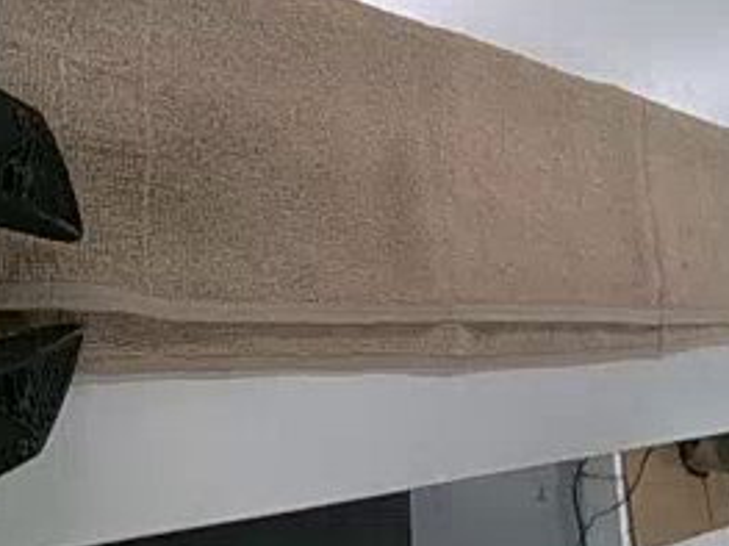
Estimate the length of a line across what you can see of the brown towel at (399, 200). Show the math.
Physical size: about 17.5 cm
Endpoints: (399, 18), (399, 364)
Size in the image = 364 - 18 = 346 px
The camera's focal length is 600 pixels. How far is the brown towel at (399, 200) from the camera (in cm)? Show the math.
Depth = focal length * physical size / size in the image = 600 * 17.5 / 346 = 30.3 cm
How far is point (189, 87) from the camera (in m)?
0.238
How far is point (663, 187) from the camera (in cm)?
41.3
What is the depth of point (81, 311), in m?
0.205
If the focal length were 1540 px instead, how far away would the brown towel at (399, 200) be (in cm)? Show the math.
Depth = focal length * physical size / size in the image = 1540 * 17.5 / 346 = 77.9 cm
